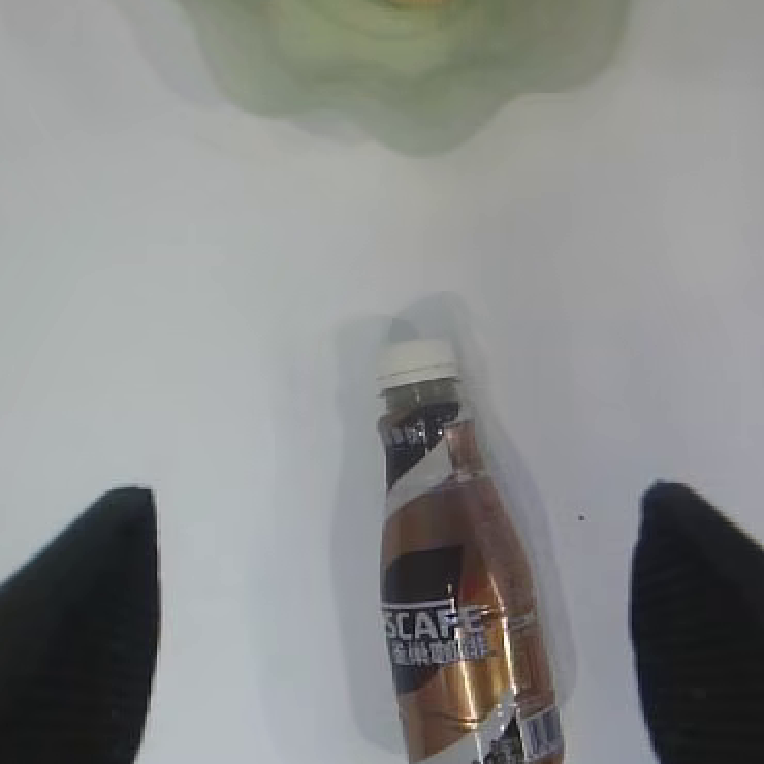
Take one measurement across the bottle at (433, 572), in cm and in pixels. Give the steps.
True span ≈ 5.9 cm
Endpoints: (381, 582), (531, 556)
Apparent span = √((531 - 381)² + (582 - 556)²) = 152 px
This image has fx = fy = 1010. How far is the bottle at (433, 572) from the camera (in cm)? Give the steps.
Distance = focal length · true span / apparent span = 1010 · 5.9 / 152 = 39.2 cm
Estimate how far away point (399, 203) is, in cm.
43.8
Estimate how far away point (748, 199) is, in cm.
44.3
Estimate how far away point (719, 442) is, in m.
0.428
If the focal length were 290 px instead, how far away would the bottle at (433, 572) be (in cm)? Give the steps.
Distance = focal length · true span / apparent span = 290 · 5.9 / 152 = 11.3 cm
